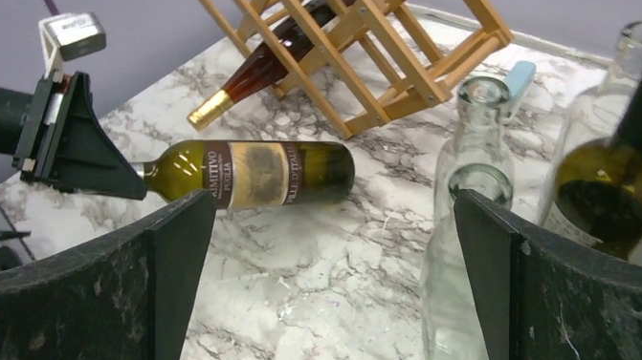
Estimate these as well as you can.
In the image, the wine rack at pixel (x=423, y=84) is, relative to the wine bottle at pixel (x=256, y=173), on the right.
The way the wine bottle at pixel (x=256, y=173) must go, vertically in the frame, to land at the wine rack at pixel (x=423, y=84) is up.
